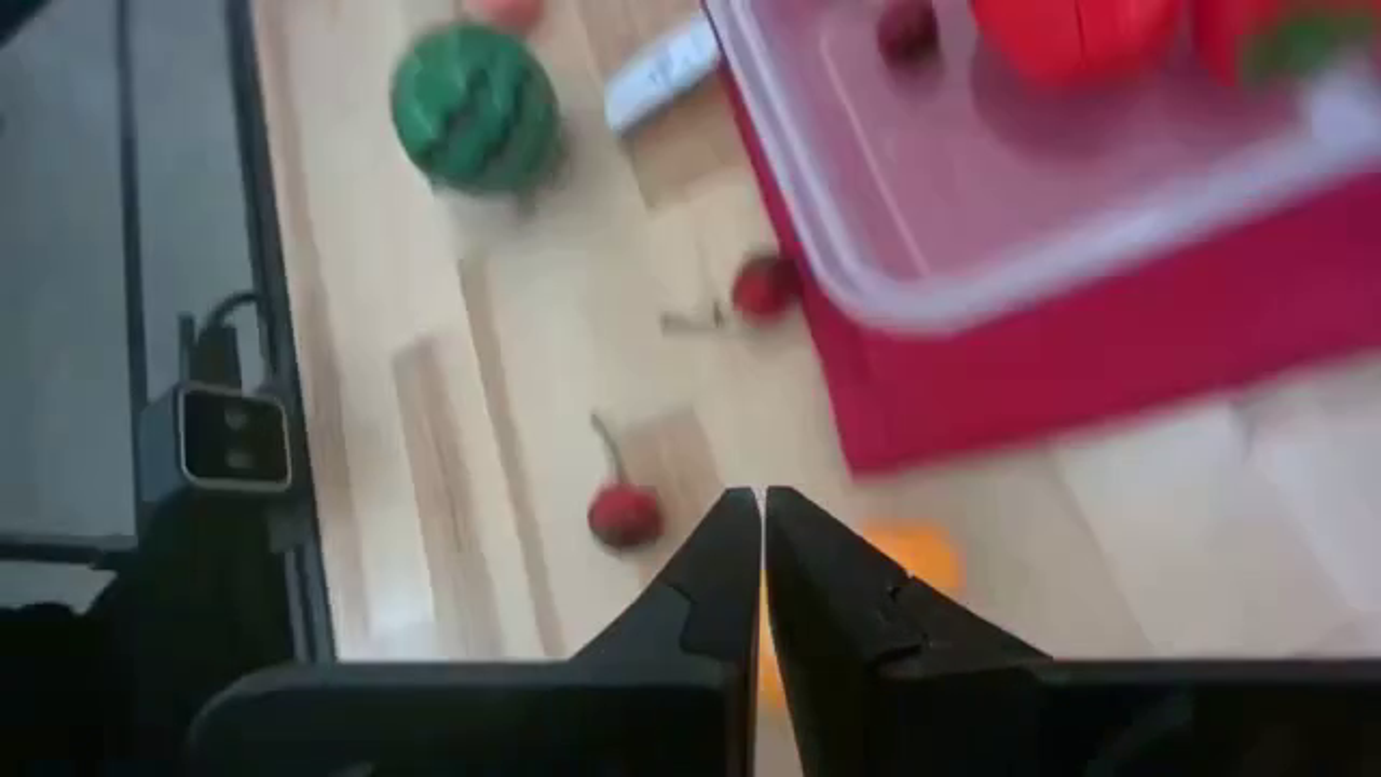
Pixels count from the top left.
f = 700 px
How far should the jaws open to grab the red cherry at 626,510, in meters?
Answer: roughly 0.02 m
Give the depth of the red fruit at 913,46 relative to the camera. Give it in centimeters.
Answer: roughly 22 cm
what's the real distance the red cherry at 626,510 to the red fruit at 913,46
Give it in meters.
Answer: roughly 0.17 m
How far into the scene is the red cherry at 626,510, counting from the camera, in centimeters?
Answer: roughly 22 cm
